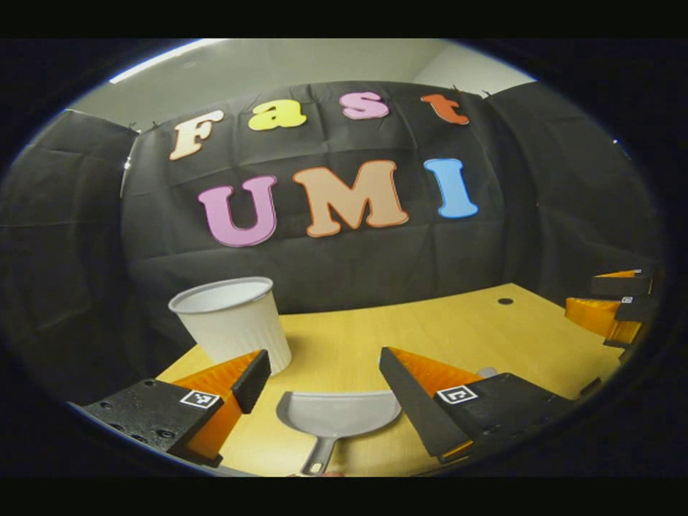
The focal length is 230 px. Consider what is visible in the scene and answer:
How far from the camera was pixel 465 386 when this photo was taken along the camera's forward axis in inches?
2.71

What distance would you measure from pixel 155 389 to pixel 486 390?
13.3 centimetres

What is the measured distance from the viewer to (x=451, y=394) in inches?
2.56

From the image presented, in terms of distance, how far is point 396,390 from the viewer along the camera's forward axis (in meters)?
0.109

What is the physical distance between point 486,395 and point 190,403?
10.9 cm

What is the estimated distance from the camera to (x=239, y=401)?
0.253 ft

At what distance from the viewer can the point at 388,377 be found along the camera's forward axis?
0.126 m

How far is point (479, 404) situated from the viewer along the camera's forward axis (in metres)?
0.052

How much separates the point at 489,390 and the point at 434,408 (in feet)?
0.078

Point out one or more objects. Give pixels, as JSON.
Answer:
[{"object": "wooden desktop", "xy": [436, 330]}]

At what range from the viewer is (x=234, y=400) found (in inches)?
2.91

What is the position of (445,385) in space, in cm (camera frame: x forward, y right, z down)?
(8.2, 4.9, 6.6)

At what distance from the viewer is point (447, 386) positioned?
0.080m

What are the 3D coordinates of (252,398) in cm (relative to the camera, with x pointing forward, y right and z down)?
(9.4, -4.7, 8.7)
